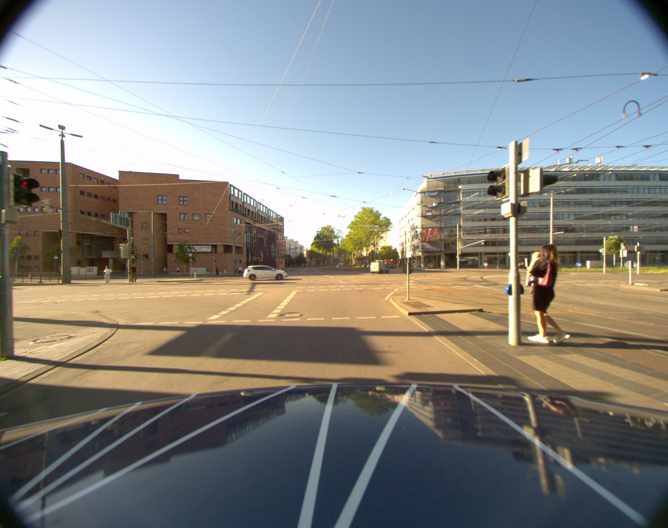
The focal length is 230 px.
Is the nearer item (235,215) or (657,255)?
(235,215)

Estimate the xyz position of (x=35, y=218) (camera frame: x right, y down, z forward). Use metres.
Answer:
(-55.16, -8.90, 43.20)

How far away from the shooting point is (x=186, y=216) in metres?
54.1

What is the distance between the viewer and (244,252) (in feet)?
192

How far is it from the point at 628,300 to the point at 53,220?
7330 centimetres

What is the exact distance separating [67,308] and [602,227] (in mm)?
95058

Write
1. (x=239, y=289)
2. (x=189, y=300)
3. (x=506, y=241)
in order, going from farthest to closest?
1. (x=506, y=241)
2. (x=239, y=289)
3. (x=189, y=300)

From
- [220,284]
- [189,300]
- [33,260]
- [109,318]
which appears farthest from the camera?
[33,260]

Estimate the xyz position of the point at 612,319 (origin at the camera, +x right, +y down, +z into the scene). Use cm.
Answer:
(750, 143, 635)

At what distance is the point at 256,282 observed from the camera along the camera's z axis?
2076 cm

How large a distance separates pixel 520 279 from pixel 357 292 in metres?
9.72

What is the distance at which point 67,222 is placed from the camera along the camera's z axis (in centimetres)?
2209

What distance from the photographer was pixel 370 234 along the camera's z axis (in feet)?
230

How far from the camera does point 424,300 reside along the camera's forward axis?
1001 cm

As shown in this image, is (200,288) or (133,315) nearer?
(133,315)

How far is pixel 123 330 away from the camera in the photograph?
21.3 ft

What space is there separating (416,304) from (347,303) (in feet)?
9.27

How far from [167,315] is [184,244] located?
4267 centimetres

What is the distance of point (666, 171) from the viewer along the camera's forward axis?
61.7 metres

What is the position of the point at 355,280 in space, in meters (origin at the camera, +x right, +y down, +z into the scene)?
(1.96, 1.32, 22.64)

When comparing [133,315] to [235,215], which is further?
[235,215]

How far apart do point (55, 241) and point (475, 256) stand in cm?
9328

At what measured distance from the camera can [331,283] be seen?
18.7 m
